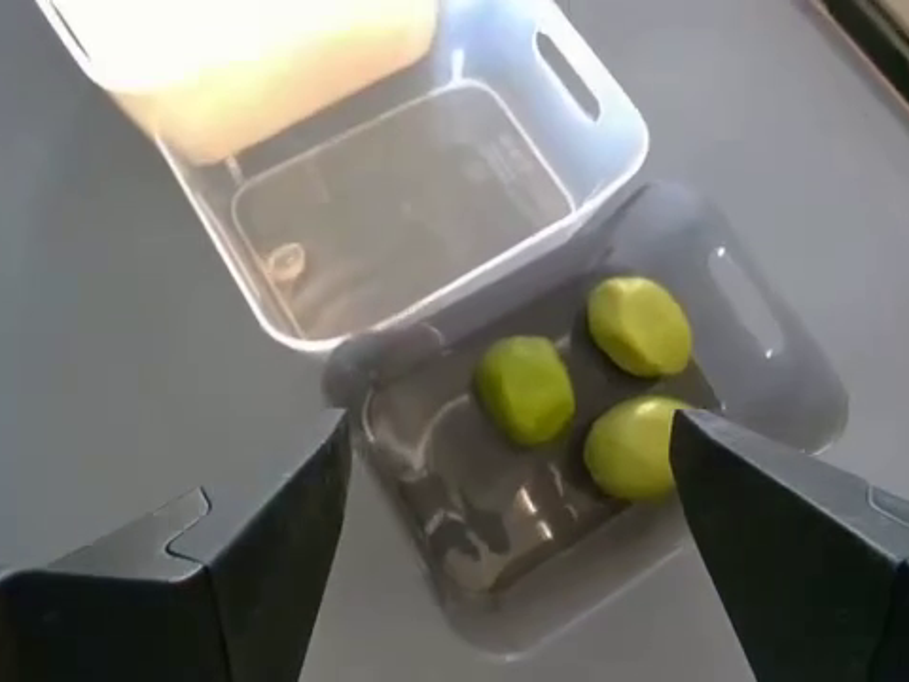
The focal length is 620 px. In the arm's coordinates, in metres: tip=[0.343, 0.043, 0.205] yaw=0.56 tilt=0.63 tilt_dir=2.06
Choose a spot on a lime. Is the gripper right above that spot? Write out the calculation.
Lime: at (637, 319)
Where the gripper would land: (468, 491)
Offset right in the image ≈ 0.083 m
Offset up in the image ≈ 0.083 m
Image right, in the arm's axes = (cos(yaw), sin(yaw)) = (cos(0.56), sin(0.56)) = (0.847, 0.531)
Image up, in the arm's axes = (-sin(yaw), cos(yaw)) = (-0.531, 0.847)
Move = offset right * image right + offset up * image up = 0.083 * (0.847, 0.531) + 0.083 * (-0.531, 0.847) = (0.026, 0.114) m
Target = tip + move = (0.343, 0.043) + (0.026, 0.114) = (0.369, 0.157) m
Distance to move = sqrt(0.026^2 + 0.114^2) = 0.117 m
Lined up (within 0.02 m)? 0.117 >= 0.02, so no
